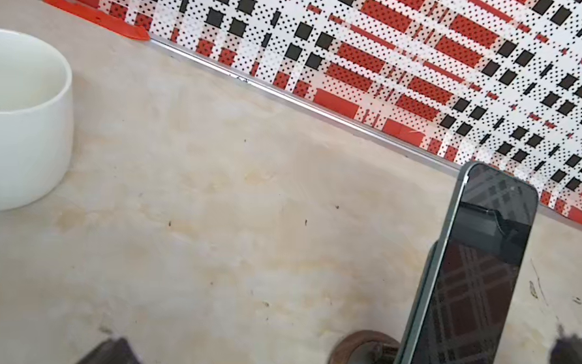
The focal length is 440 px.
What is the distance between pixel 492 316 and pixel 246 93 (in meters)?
0.354

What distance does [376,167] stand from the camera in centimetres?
54.9

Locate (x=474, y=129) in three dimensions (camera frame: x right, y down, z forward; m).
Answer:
(0.284, -0.077, 0.649)

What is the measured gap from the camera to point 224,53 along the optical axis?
0.589 metres

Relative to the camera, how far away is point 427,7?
0.521 m

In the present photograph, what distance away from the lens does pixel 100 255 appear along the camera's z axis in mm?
345

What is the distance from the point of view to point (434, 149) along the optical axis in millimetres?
670

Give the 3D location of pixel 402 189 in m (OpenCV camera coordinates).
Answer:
(0.141, 0.007, 0.543)

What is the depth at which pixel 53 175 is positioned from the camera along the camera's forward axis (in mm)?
342

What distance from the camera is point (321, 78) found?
0.609 metres

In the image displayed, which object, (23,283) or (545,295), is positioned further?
(545,295)

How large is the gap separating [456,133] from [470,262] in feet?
1.338

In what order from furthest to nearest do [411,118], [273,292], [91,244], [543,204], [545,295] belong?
[543,204], [411,118], [545,295], [273,292], [91,244]

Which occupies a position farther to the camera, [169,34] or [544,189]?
[544,189]

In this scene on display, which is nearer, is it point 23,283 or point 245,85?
point 23,283

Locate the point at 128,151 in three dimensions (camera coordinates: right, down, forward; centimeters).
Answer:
(-14.2, -2.8, 41.0)

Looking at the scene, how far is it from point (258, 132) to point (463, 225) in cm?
27.2

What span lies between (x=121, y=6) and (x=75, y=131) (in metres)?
0.223

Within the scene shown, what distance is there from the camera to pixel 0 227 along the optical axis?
0.329 meters

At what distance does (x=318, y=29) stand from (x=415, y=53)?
0.137 meters

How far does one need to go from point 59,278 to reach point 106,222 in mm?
50

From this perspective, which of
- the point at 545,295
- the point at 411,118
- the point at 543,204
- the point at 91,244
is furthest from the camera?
the point at 543,204

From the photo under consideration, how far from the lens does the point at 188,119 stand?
46.5cm
